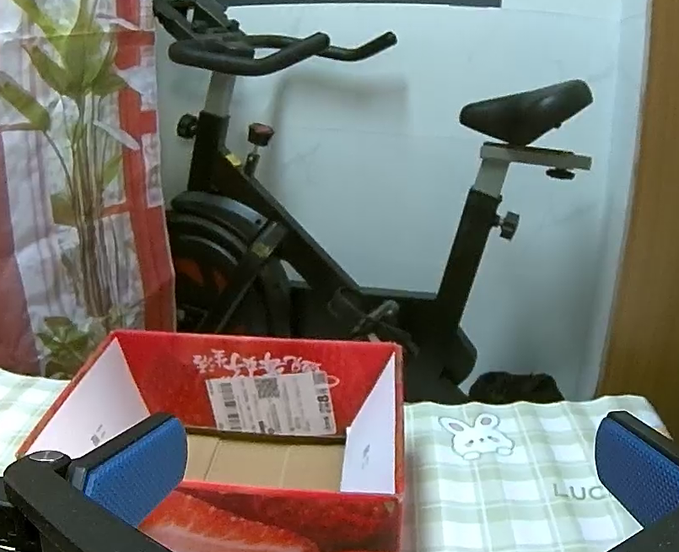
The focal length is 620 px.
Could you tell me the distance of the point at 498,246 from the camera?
1451 millimetres

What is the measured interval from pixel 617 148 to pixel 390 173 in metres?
0.534

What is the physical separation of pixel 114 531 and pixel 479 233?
1.137m

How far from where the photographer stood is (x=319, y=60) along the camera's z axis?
1457mm

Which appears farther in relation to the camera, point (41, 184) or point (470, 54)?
point (470, 54)

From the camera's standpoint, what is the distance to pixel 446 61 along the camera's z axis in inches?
53.45

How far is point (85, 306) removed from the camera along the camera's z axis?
108.9 centimetres

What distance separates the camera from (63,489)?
0.258 ft

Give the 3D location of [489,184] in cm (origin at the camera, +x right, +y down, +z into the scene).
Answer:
(27.5, -16.8, 113.0)

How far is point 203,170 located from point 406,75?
0.508 m

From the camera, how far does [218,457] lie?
2.121 feet

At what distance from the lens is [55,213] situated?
0.988m

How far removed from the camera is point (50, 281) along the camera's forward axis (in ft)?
3.284

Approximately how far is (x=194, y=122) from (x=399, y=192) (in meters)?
0.509

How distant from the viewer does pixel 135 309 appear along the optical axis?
3.991 feet

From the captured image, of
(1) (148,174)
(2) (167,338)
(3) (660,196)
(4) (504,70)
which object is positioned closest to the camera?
(2) (167,338)

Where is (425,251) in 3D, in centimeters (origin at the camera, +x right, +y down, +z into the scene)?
(20.7, -5.8, 151.6)

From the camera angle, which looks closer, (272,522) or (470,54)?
(272,522)

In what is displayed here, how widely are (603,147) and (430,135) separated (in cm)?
39.9

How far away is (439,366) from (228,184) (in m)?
0.590

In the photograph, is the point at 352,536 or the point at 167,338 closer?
the point at 352,536

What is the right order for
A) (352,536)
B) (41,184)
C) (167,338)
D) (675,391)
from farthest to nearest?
(41,184)
(675,391)
(167,338)
(352,536)

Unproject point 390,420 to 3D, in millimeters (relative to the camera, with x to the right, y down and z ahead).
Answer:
(42, 123, 526)
